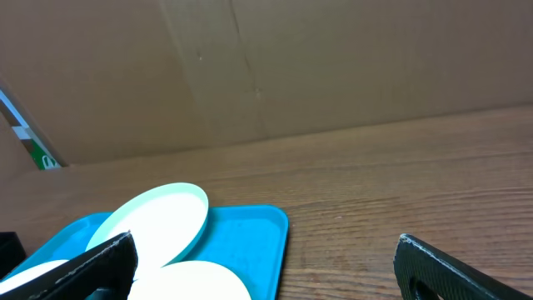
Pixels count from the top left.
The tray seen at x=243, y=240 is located 28.5 cm from the end effector's fingertips.
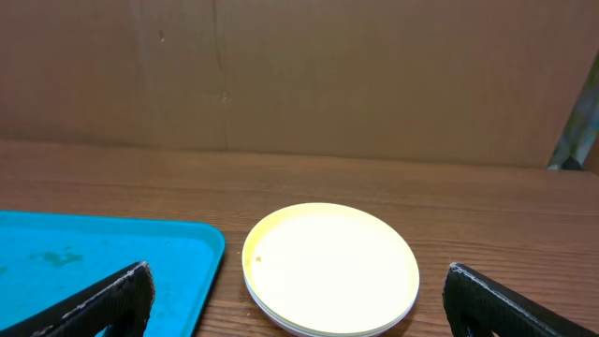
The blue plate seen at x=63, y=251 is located 38.4 cm from the end effector's fingertips.
